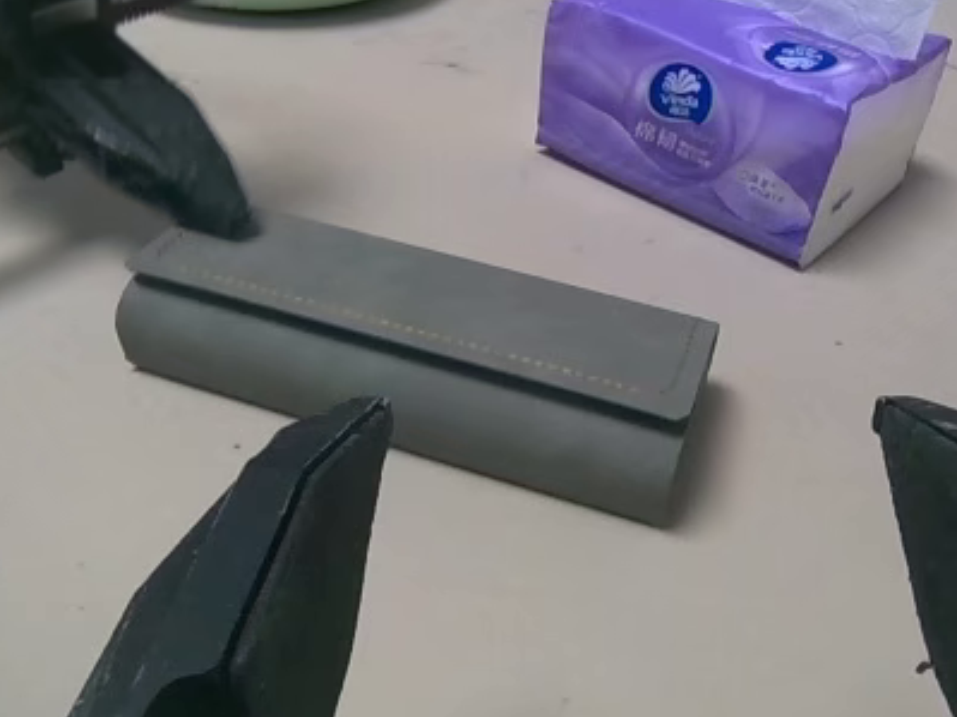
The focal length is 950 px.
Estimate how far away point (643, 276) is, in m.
0.31
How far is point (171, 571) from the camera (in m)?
0.09
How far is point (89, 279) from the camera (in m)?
0.29
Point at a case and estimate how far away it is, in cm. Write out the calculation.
Position in the image: (423, 368)
Endpoints: (128, 280), (686, 424)
Size in the image = sqrt((686 - 128)^2 + (424 - 280)^2) = 576 px
True size: about 15.2 cm
Distance from the camera = focal length * true size / size in the image = 950 * 15.2 / 576 = 25.1 cm
